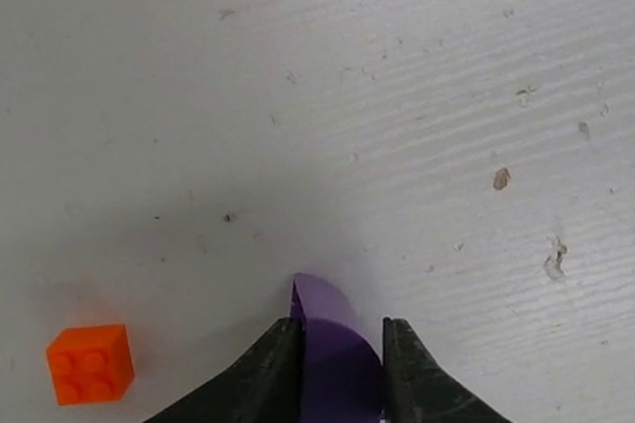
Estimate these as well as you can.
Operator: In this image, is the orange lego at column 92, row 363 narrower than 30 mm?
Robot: yes
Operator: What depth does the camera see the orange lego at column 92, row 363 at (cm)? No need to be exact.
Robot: 15 cm
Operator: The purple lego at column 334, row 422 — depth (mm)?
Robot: 139 mm
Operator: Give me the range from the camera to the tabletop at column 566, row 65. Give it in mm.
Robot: 154 mm
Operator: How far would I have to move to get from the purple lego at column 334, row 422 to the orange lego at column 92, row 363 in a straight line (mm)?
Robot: 62 mm
